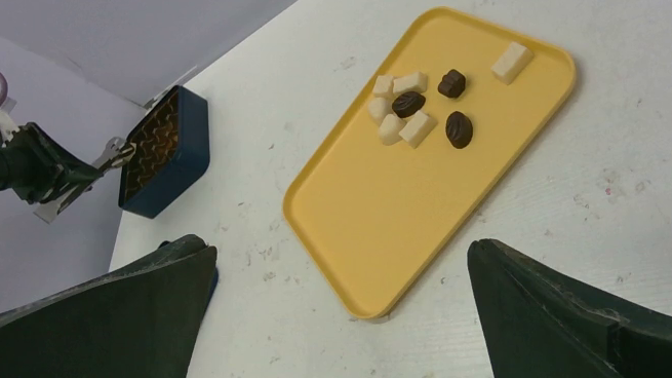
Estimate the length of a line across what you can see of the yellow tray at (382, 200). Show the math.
Physical size ≈ 30.9 cm
Opposite edges: (318, 266), (513, 32)
Apparent size = √((513 - 318)² + (266 - 32)²) = 305 px
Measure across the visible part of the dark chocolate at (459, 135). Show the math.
Physical size ≈ 3.4 cm
Opposite edges: (459, 112), (459, 148)
Apparent size = 148 - 112 = 36 px
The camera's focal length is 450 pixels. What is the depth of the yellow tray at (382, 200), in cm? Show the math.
Distance from the camera = focal length · physical size / apparent size = 450 · 30.9 / 305 = 45.6 cm
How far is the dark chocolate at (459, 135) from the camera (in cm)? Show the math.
Distance from the camera = focal length · physical size / apparent size = 450 · 3.4 / 36 = 42.5 cm
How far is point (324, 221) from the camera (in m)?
0.511
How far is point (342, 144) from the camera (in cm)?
53.9
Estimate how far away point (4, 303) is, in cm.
74.5
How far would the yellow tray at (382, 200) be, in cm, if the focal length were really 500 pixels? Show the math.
Distance from the camera = focal length · physical size / apparent size = 500 · 30.9 / 305 = 50.7 cm
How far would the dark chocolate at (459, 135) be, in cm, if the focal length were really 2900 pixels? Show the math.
Distance from the camera = focal length · physical size / apparent size = 2900 · 3.4 / 36 = 273.9 cm
